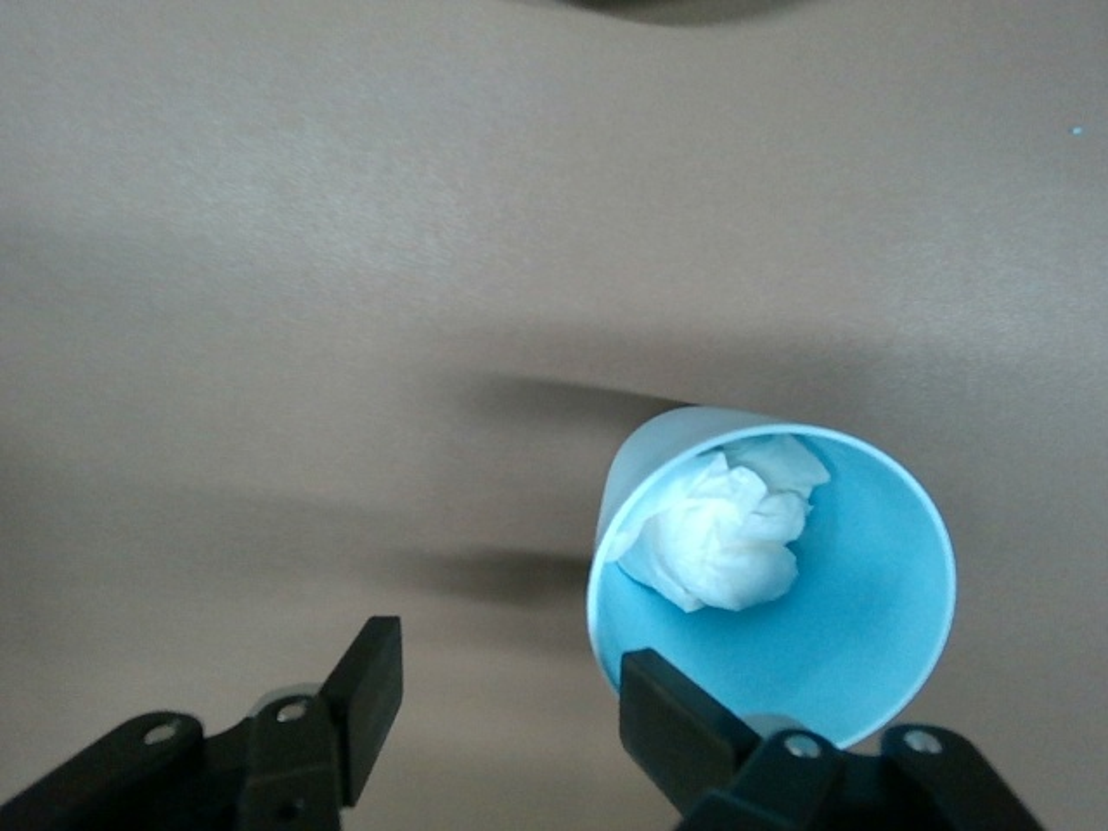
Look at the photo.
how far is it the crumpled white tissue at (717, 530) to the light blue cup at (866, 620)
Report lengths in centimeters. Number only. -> 4.2
